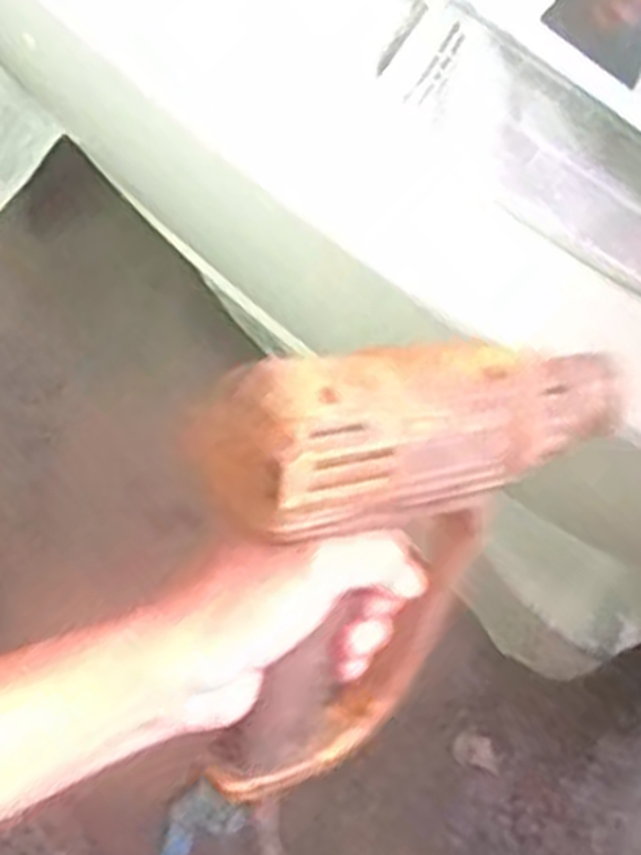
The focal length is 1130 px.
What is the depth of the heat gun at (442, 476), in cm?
53.9
